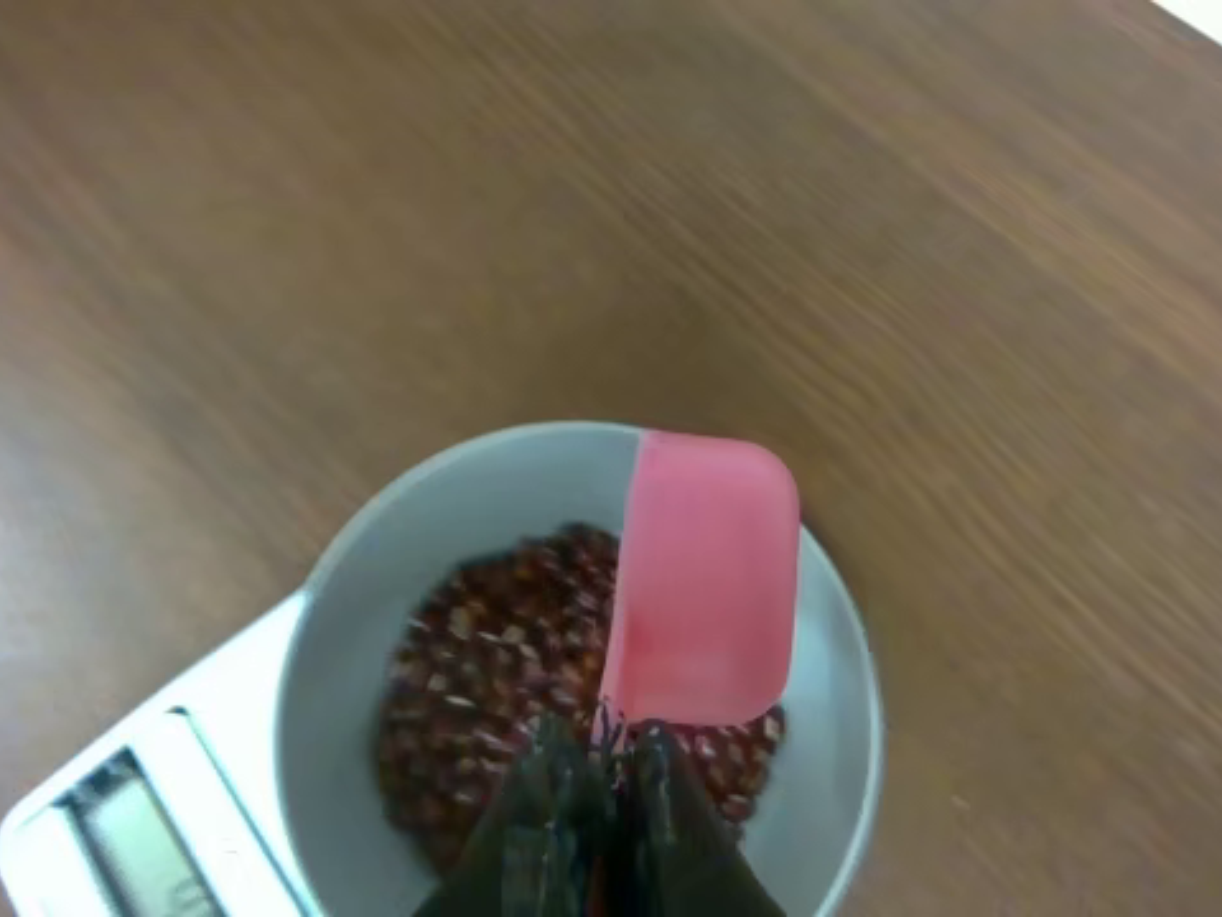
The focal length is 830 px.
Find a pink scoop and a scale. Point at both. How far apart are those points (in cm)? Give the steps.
Pink scoop: pixel (701, 648), depth ≈ 9.5 cm
Scale: pixel (146, 836), depth ≈ 21.4 cm
Offset in the image plane ≈ 15.4 cm
Depth offset = 21.4 − 9.5 = 11.9 cm
Straight-line distance = √(offset in the image plane² + depth offset²) = √(15.4² + 11.9²) = 19.5 cm
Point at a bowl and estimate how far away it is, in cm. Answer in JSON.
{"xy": [530, 480], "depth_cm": 19.6}
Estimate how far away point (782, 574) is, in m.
0.097
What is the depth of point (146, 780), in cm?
21.9
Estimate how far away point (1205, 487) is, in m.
0.273
